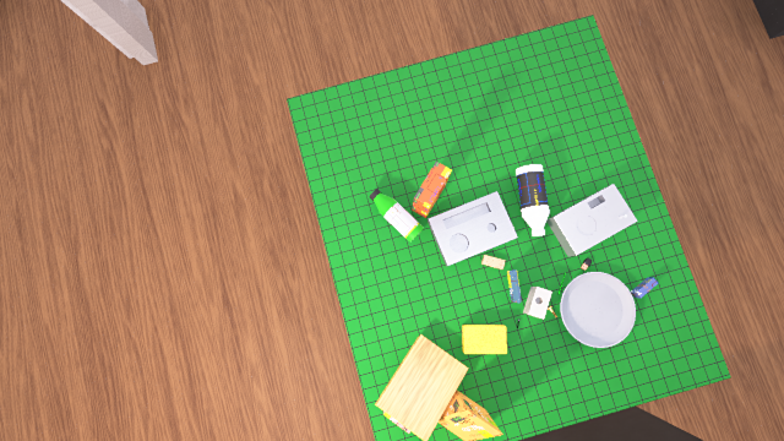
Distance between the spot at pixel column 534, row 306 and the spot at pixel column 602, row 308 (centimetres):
18
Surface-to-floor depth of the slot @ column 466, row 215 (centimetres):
2
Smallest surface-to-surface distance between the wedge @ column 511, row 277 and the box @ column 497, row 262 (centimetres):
1
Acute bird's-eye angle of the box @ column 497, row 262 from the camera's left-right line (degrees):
15
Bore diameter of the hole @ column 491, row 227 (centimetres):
2
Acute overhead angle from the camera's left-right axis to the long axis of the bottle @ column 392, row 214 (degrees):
44
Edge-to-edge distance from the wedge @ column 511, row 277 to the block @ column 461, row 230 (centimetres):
6
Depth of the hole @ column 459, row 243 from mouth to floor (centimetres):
2
